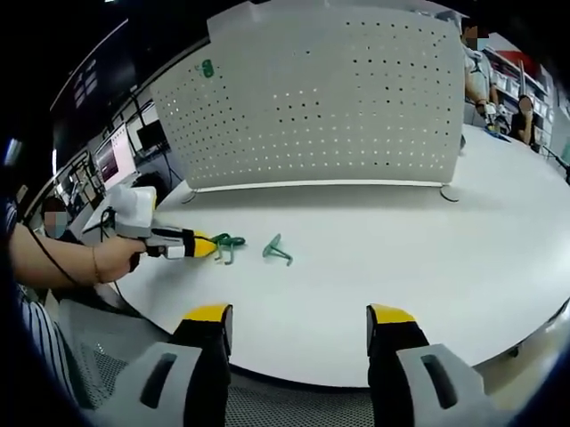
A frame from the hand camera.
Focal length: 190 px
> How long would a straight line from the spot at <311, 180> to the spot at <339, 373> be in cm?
~36.5 cm
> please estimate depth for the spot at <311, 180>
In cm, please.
~41.2 cm
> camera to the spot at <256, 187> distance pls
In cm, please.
~45.9 cm
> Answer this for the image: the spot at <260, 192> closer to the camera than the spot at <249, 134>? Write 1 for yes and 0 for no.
0
